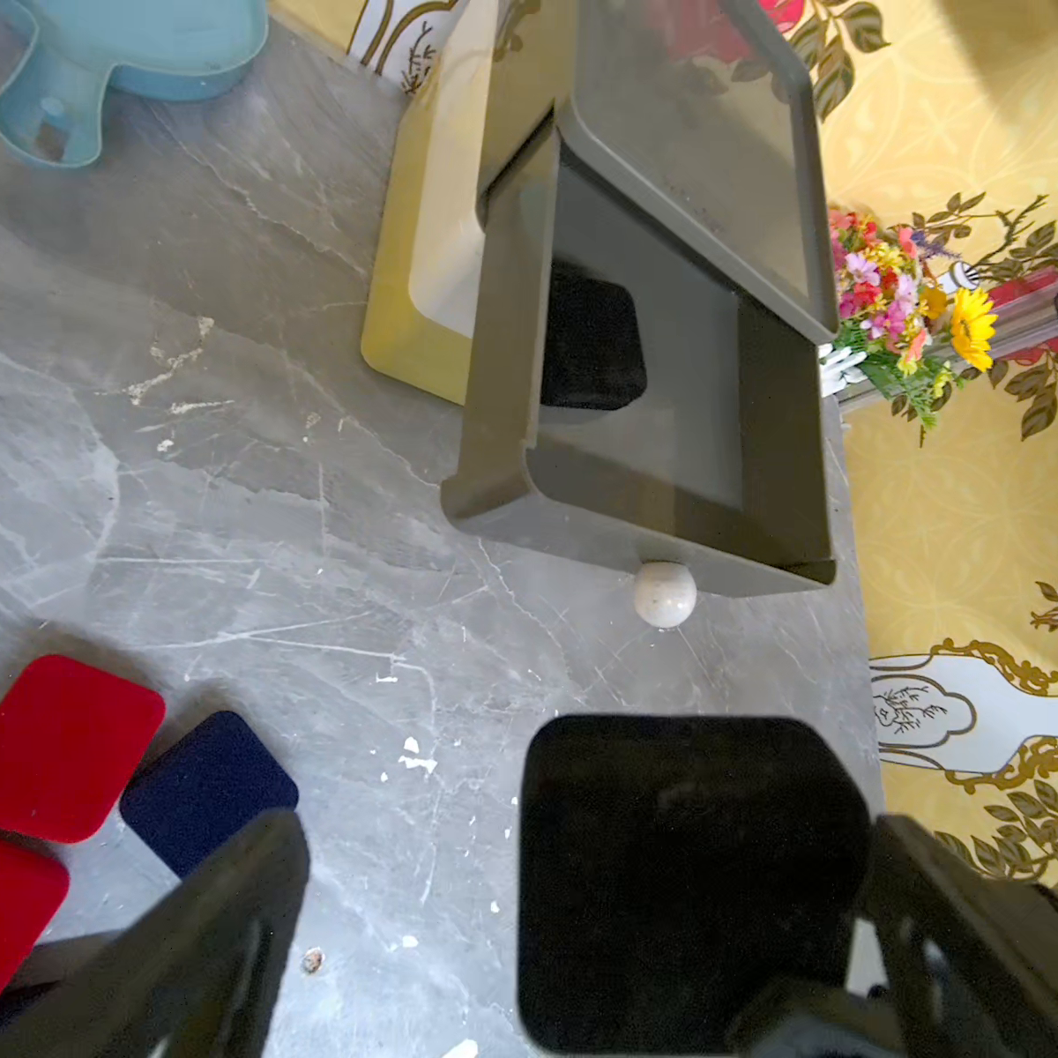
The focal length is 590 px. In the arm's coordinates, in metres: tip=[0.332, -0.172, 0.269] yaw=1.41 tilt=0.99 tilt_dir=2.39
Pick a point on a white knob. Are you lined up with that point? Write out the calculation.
White knob: pixel (666, 589)
Going straight down, the gripper lands at: (575, 847)
Gap right in the image ≈ 0.124 m
Gap up in the image ≈ 0.066 m
Image right, in the arm's axes = (cos(yaw), sin(yaw)) = (cos(1.41), sin(1.41)) = (0.160, 0.987)
Image up, in the arm's axes = (-sin(yaw), cos(yaw)) = (-0.987, 0.160)
Move = gap right × image right + gap up × image up = 0.124 × (0.160, 0.987) + 0.066 × (-0.987, 0.160) = (-0.045, 0.133) m
New position = tip + move = (0.332, -0.172) + (-0.045, 0.133) = (0.287, -0.039) m
Length of the move = √((-0.045)² + 0.133²) = 0.140 m
Lined up (within 0.02 m)? 0.140 ≥ 0.02, so no
